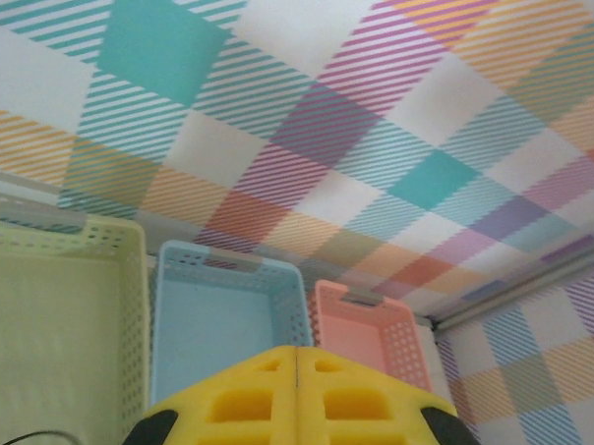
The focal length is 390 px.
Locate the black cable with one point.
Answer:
(45, 432)

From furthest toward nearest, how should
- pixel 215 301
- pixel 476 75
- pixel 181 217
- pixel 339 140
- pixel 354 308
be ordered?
pixel 354 308, pixel 215 301, pixel 181 217, pixel 339 140, pixel 476 75

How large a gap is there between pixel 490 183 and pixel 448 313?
43.3 cm

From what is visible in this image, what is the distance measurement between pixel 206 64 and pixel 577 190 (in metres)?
0.520

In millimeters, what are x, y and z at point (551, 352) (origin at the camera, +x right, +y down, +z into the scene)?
(456, 233, 689)

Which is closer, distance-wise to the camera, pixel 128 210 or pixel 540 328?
pixel 128 210

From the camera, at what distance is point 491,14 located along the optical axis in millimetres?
323

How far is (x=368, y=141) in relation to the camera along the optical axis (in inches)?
16.90

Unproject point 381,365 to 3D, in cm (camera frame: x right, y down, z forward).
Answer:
(14.7, 25.1, 67.5)

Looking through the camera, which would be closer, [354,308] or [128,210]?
[128,210]

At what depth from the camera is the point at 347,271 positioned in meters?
0.665

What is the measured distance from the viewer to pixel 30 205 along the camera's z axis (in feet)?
1.315

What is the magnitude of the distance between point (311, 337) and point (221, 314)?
0.435ft

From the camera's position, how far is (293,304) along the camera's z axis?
561mm

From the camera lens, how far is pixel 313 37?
0.327 metres

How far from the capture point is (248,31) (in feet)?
1.041

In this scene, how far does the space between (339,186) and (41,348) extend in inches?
15.03

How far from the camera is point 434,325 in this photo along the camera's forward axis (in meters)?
0.870
